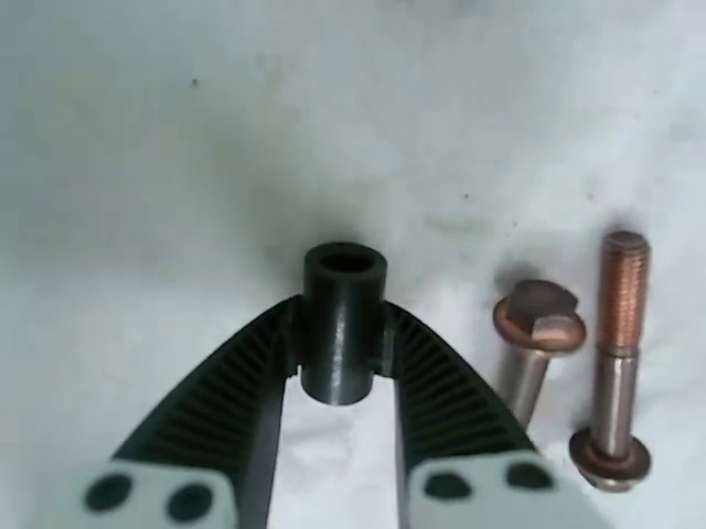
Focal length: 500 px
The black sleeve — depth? 12.0 centimeters
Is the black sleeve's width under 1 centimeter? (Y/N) N
